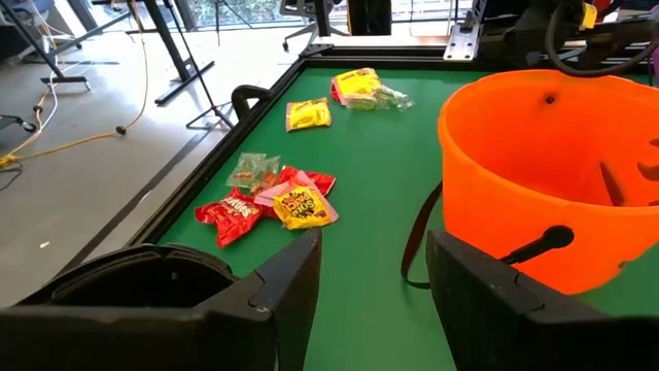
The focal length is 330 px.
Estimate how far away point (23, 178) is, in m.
2.159
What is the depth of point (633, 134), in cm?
27.7
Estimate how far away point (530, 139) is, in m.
0.338
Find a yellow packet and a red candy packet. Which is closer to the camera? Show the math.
Yellow packet: pixel (307, 113), depth ≈ 54.6 cm
Red candy packet: pixel (234, 212), depth ≈ 39.4 cm
Comparison: 39.4 < 54.6
Closer: red candy packet
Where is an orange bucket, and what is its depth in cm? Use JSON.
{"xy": [552, 154], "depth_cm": 33.8}
